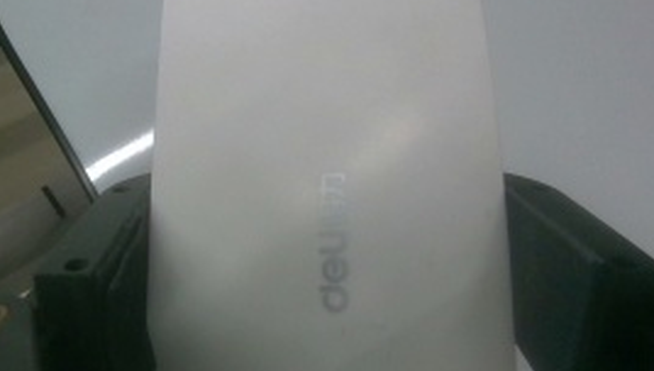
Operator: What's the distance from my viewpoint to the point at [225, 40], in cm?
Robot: 9.4 cm
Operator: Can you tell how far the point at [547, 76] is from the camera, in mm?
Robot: 230 mm
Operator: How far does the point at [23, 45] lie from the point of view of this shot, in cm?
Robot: 17.1 cm
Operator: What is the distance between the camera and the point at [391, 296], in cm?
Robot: 8.8 cm
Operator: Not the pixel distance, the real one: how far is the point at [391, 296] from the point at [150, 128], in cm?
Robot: 12.4 cm
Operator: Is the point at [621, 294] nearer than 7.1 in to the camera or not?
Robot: yes
